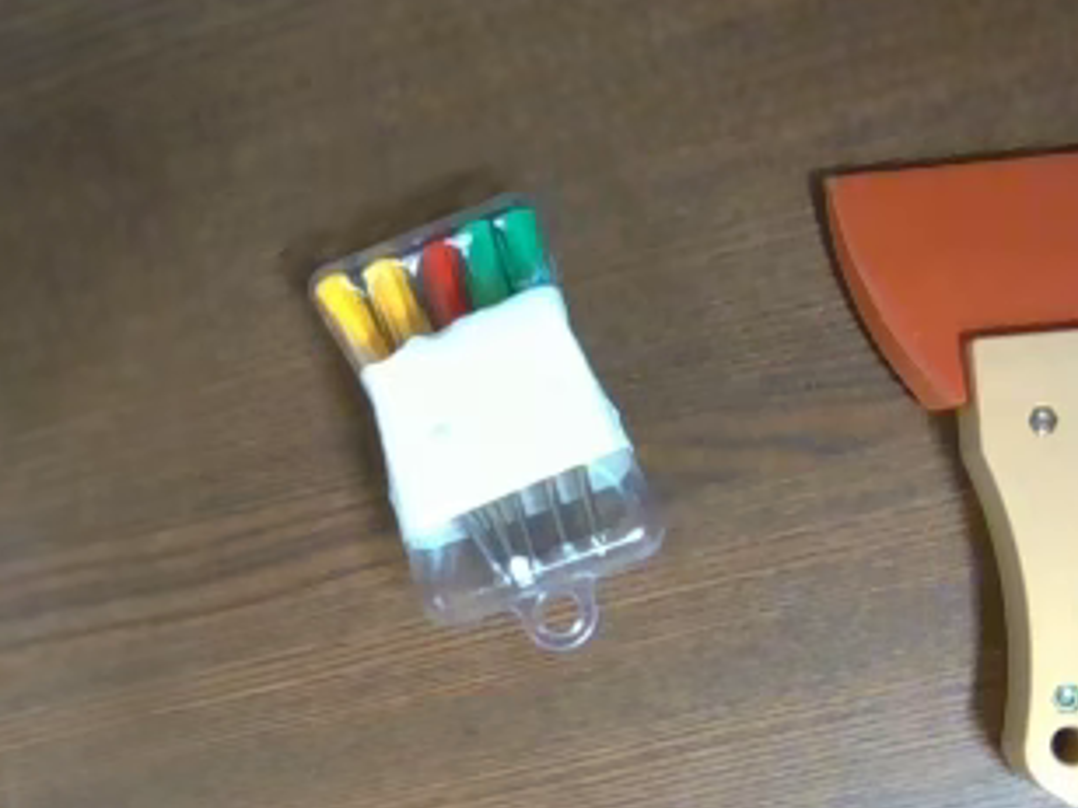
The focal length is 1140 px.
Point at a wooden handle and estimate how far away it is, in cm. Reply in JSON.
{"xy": [1034, 417], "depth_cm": 31.1}
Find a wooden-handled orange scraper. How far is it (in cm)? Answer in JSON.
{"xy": [1002, 257], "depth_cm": 31.9}
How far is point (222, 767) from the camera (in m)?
0.350
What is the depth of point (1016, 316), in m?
0.316
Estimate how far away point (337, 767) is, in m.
0.346
